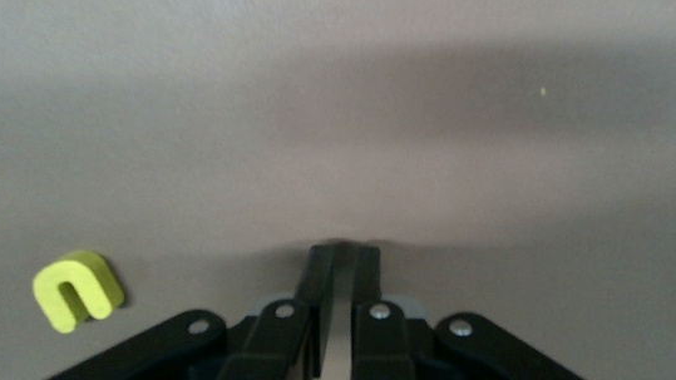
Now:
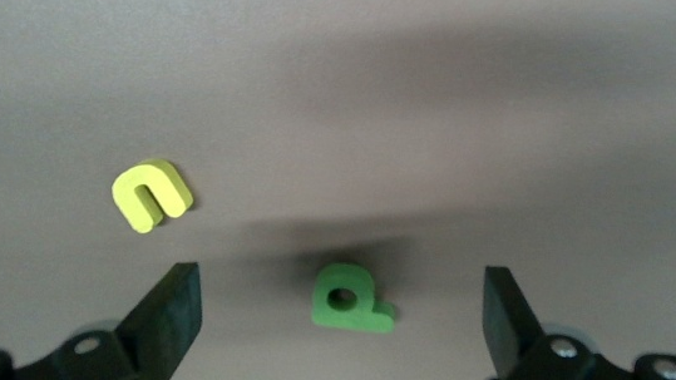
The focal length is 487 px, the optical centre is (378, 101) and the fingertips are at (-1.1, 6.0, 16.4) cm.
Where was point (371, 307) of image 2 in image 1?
out of view
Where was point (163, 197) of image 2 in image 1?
[88, 297]
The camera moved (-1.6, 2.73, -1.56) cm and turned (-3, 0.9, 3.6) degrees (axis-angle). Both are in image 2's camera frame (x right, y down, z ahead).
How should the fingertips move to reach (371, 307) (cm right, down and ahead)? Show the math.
Match in image 1: out of view, so can't triangulate
Estimated depth ≈ 18.7 cm
Right of the camera = (x − centre x) × depth ÷ focal length = (371 − 378) × 18.7 ÷ 487 = -0.3 cm
Down from the camera = (y − centre y) × depth ÷ focal length = (307 − 101) × 18.7 ÷ 487 = 7.9 cm
From the fingertips = (right, down, depth) − fingertips = (-0.3, 7.9, 18.7) − (-1.1, 6.0, 16.4) = (0.8, 1.9, 2.3) cm
Is that point where the fingertips would close? no
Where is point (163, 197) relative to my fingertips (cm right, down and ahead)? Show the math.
Match in image 1: (88, 297)
Lens distortion: small
Corrected for the turn = (88, 297) rotated by (3, -0.9, -3.6) degrees = (96, 287)
Shift in y = 287 − 197 = 90 px
Pixels from centre = 287 − 101 = 186 px
Depth = (focal length × move down − pixels from centre × move ahead) ÷ shift = (487 × 2.73 − 186 × (-1.56)) ÷ 90 = (1329.51 − (-290.16)) ÷ 90 = 1619.67 ÷ 90 = 18.0 cm
Right of the camera = (x − centre x) × depth ÷ focal length = (163 − 378) × 18.0 ÷ 487 = -7.9 cm
Down from the camera = (y − centre y) × depth ÷ focal length = (197 − 101) × 18.0 ÷ 487 = 3.5 cm
From the fingertips = (right, down, depth) − fingertips = (-7.9, 3.5, 18.0) − (-1.1, 6.0, 16.4) = (-6.8, -2.5, 1.6) cm
Is that point where the fingertips would close? no
